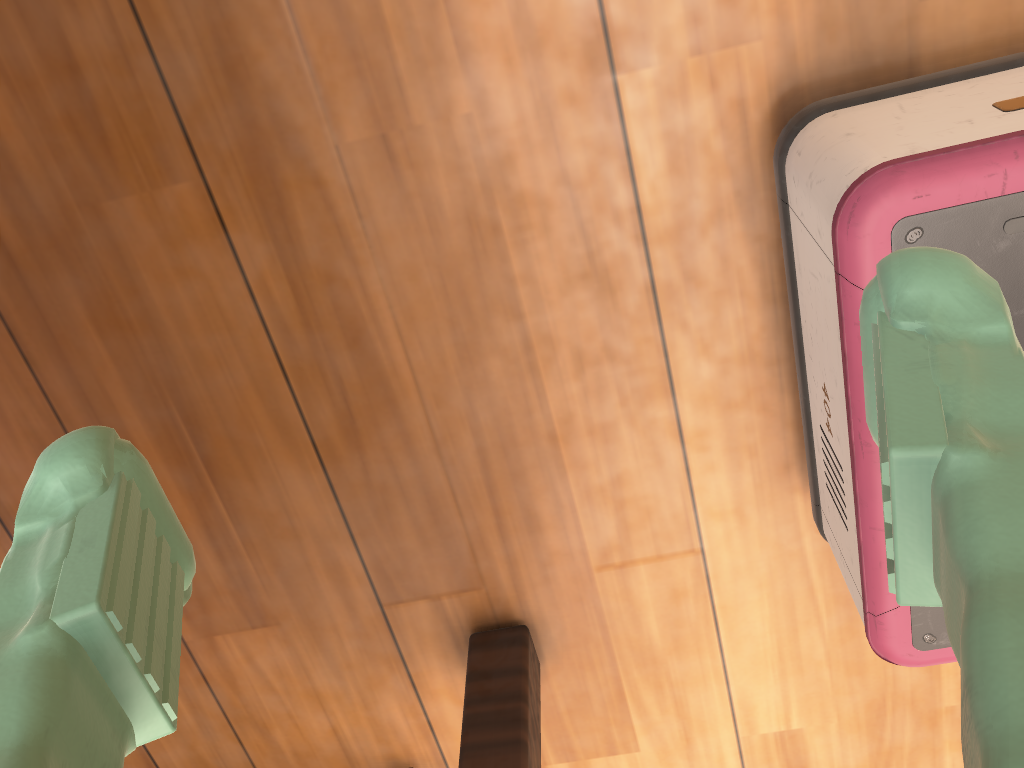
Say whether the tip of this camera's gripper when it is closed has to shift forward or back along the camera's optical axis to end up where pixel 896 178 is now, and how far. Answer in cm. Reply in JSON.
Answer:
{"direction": "forward", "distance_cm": 42.2}

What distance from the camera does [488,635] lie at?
1044 mm

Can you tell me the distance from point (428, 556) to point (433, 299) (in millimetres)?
303

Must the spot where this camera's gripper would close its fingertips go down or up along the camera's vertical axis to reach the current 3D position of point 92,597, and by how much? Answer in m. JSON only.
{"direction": "down", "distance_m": 0.018}

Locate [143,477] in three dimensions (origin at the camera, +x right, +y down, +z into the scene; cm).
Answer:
(-5.2, 1.3, 13.1)

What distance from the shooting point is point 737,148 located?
786mm

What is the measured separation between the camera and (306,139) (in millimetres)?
790

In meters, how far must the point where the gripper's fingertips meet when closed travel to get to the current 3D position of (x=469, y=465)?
0.818

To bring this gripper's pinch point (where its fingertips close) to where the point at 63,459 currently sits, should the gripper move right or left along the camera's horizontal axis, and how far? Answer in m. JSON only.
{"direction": "left", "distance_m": 0.059}

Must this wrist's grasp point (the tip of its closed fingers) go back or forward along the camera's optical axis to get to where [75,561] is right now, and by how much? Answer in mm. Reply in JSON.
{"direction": "back", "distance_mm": 25}

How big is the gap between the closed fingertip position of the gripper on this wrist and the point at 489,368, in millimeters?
758

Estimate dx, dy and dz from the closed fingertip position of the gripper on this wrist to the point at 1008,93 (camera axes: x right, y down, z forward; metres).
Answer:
(0.333, -0.200, 0.488)

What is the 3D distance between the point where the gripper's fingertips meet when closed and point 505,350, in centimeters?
74.9

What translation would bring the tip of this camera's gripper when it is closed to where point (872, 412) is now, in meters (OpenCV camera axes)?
(0.050, -0.002, -0.011)

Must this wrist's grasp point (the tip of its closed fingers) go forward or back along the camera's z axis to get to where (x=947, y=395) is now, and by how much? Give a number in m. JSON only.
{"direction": "back", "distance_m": 0.037}

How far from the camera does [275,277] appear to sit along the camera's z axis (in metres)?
0.852

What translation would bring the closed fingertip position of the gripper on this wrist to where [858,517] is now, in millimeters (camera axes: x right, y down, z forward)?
(258, 93, 555)

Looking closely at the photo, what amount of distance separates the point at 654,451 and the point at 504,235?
0.890ft

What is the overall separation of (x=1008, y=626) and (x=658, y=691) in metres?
1.091

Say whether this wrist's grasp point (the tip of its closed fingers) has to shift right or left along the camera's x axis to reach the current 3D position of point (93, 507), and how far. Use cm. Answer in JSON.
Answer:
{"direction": "left", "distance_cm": 5.3}
